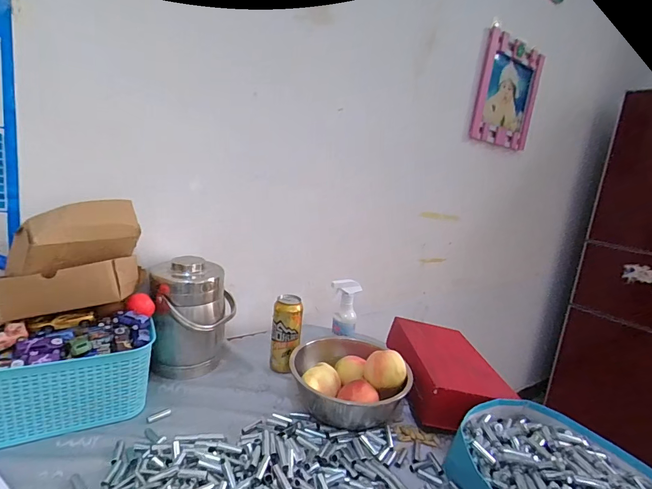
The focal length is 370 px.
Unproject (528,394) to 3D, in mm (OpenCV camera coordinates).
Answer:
(1329, 983, 2445)

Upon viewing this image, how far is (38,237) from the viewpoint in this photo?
564 millimetres

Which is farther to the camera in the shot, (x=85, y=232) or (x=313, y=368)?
(x=313, y=368)

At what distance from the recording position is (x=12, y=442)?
1.857 ft

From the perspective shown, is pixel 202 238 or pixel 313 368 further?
pixel 202 238

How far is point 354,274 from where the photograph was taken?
125.2cm

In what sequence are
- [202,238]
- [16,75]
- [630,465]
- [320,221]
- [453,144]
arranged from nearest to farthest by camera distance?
[630,465], [16,75], [202,238], [320,221], [453,144]

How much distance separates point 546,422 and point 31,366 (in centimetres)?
84.1

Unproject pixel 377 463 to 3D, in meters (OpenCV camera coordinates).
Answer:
(0.084, 0.357, 0.607)

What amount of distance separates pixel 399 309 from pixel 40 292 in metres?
1.072

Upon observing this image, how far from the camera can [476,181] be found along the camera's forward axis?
1.452m

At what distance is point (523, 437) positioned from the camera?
0.590m

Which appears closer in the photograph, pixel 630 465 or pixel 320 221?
pixel 630 465

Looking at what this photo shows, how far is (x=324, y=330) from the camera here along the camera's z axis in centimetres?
115.4

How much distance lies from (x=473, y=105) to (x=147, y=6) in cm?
100.9

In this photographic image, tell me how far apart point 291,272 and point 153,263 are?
1.286 feet

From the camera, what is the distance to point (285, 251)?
1.073 m

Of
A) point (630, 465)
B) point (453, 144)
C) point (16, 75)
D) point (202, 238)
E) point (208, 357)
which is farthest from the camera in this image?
point (453, 144)

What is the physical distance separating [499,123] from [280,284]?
0.983 m

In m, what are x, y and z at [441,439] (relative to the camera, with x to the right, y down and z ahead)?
(0.211, 0.359, 0.682)

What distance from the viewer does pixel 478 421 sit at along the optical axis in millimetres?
622

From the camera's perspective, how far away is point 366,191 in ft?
4.127

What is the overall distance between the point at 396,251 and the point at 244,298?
23.69 inches
